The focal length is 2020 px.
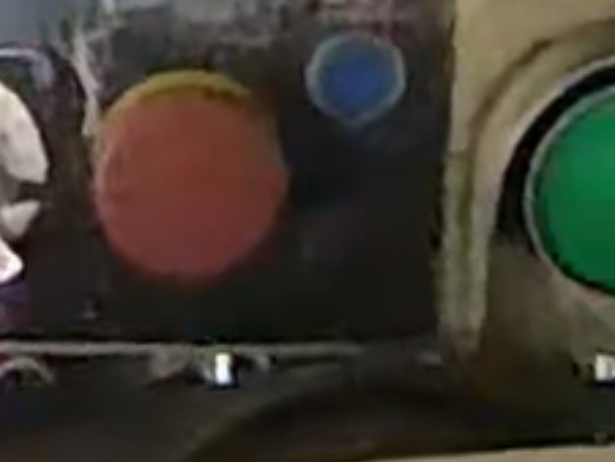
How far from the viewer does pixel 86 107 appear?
0.618 m

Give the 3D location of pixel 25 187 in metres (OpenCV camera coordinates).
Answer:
(-0.086, -0.013, 0.615)

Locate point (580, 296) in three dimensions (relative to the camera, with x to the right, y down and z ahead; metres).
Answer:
(0.084, 0.020, 0.640)

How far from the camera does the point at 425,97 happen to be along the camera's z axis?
0.630 metres

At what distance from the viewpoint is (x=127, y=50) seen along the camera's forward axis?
0.620 m

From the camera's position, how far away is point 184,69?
621 millimetres

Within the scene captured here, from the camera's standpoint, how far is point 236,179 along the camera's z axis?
599 mm

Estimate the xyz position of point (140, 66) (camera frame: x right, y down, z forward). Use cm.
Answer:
(-5.1, -5.1, 62.2)

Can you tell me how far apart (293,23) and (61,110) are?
0.076 m

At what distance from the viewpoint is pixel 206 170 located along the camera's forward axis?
1.951 ft

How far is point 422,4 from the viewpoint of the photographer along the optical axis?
623 mm

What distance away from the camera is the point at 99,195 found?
0.599m

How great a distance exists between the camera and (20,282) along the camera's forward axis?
2.058 ft
